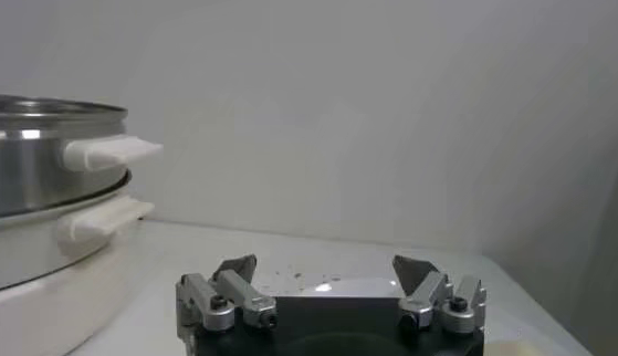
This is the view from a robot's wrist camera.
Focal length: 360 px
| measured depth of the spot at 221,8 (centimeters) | 58.6 |
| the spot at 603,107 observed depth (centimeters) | 57.4 |
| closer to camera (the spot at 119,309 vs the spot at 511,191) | spot at 119,309 |
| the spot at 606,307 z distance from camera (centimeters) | 65.8 |
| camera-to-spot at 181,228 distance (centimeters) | 65.7 |
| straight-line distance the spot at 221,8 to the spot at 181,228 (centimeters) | 38.5 |
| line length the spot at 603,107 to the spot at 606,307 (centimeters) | 36.8 |
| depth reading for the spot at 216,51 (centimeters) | 60.2 |
